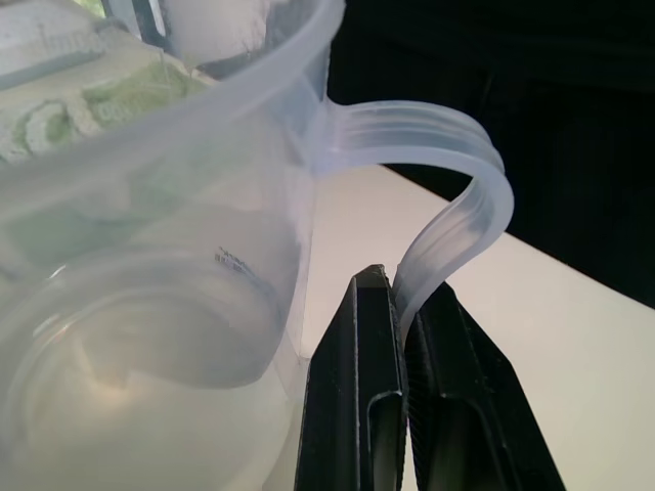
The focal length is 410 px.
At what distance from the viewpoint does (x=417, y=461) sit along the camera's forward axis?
6.9 cm

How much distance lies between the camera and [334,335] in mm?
69

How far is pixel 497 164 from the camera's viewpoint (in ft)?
0.213

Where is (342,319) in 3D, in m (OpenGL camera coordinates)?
(0.003, -0.013, -0.070)

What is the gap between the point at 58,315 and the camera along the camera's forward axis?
135 mm

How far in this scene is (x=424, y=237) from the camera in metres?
0.080

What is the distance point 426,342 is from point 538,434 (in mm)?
20

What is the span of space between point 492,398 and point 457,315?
0.57 inches

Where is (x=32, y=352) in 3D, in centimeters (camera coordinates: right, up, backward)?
(-9.4, -3.4, -12.8)

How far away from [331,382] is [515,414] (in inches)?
1.09

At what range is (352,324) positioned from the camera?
0.225ft

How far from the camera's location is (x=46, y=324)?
0.133 metres

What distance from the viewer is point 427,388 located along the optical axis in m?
0.062

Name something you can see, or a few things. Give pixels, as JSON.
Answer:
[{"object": "translucent plastic jug", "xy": [154, 205]}]
